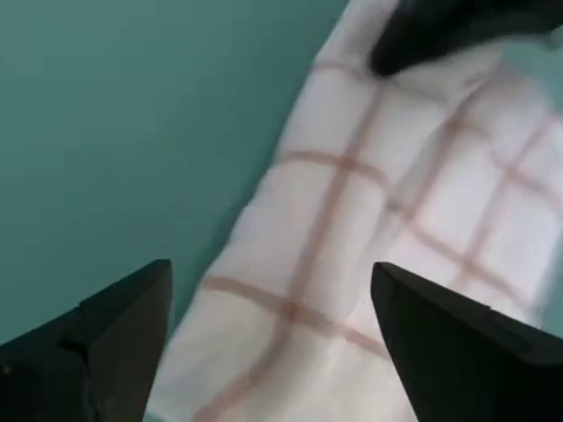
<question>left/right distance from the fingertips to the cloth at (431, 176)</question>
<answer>111 millimetres to the right</answer>
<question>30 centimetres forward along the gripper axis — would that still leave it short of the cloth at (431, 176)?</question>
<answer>no</answer>
